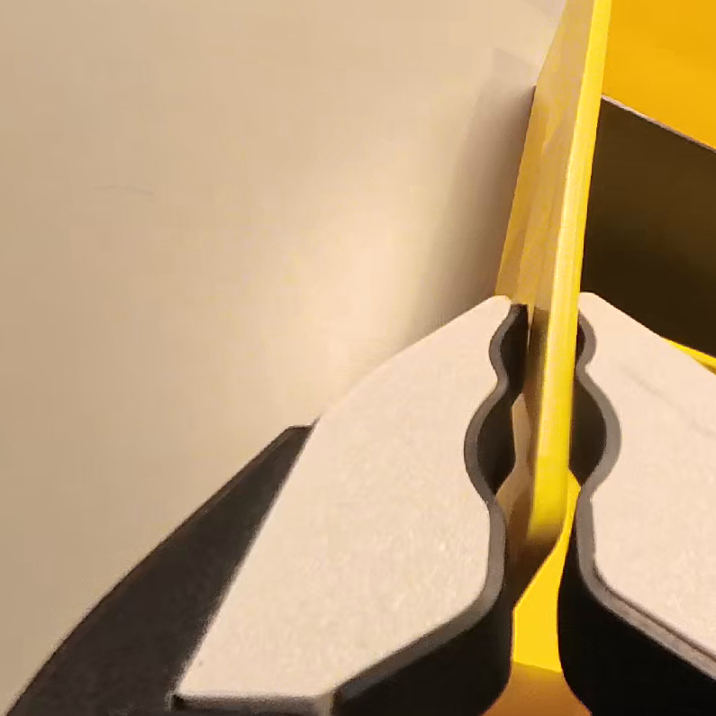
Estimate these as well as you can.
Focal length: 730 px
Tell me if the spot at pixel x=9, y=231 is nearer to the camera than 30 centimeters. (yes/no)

yes

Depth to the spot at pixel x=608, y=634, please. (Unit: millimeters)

It's roughly 66 millimeters from the lens.

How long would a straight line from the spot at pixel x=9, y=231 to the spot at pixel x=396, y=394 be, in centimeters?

roughly 15.0 centimeters

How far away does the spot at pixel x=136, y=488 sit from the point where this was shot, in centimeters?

18.6 centimeters from the camera.

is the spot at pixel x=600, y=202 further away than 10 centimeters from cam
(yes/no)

yes

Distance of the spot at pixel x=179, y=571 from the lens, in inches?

Depth: 3.3 inches.

